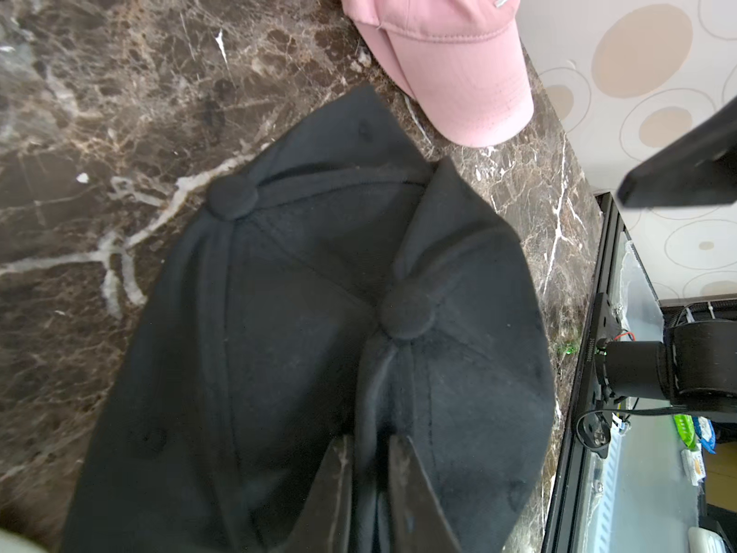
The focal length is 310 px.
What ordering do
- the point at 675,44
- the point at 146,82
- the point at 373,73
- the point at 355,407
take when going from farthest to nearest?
the point at 675,44 → the point at 373,73 → the point at 146,82 → the point at 355,407

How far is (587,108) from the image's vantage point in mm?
497

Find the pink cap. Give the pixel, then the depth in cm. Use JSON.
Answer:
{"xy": [457, 71], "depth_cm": 23.9}

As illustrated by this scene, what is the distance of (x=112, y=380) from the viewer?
12.7cm

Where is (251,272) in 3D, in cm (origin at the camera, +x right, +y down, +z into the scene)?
(-3.6, -0.1, 9.6)

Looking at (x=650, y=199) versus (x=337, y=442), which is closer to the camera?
(x=337, y=442)

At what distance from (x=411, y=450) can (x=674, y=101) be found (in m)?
0.619

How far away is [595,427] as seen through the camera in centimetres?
35.8

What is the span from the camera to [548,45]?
46.8 cm

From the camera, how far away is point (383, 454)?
0.265 ft

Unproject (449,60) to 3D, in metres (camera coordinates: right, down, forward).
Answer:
(0.062, -0.153, 0.234)

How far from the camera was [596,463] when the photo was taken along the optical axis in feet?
1.181

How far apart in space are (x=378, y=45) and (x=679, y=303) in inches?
30.57

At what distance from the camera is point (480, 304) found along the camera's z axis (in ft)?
0.350

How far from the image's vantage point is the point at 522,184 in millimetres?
364

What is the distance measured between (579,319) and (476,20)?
35.1 centimetres

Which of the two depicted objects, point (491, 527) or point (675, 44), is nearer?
point (491, 527)

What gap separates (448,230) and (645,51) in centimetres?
54.0
